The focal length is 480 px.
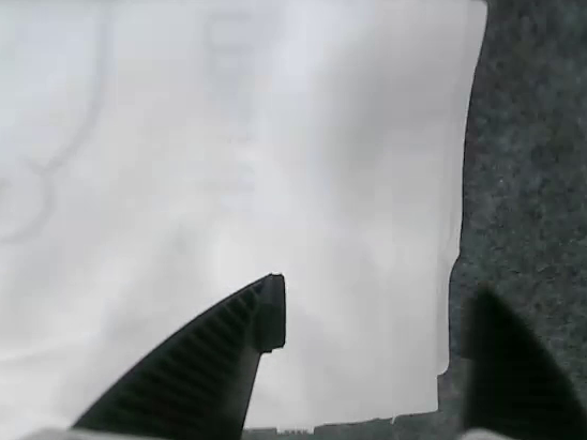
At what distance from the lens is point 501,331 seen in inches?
4.03

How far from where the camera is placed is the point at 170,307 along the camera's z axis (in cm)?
17.7

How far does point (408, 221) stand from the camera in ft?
0.575

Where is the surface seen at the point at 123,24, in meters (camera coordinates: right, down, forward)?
(-0.054, -0.063, 0.157)

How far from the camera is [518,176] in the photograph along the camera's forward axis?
0.552ft

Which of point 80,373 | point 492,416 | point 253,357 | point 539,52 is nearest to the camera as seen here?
point 492,416

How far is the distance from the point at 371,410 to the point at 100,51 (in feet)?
0.560

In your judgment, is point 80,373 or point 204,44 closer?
point 204,44

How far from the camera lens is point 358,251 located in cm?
18.0

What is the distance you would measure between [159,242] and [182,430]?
99 mm

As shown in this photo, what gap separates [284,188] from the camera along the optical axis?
0.564 ft

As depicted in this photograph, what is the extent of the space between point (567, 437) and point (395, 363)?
0.121m

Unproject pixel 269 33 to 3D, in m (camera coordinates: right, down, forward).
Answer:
(-0.008, -0.060, 0.156)

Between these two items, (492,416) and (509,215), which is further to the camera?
(509,215)

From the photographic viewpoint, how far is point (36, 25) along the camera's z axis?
0.158 m

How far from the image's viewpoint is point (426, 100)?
16.1 centimetres

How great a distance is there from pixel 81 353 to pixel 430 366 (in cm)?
13.4

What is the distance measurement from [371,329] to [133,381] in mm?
117

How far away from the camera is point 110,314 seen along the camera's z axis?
17.9cm

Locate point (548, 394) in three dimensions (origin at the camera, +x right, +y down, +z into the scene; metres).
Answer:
(0.046, 0.031, 0.085)

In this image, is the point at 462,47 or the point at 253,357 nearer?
the point at 253,357

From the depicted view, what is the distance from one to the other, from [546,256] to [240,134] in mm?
122

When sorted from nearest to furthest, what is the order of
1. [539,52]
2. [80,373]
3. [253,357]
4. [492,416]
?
[492,416]
[253,357]
[539,52]
[80,373]
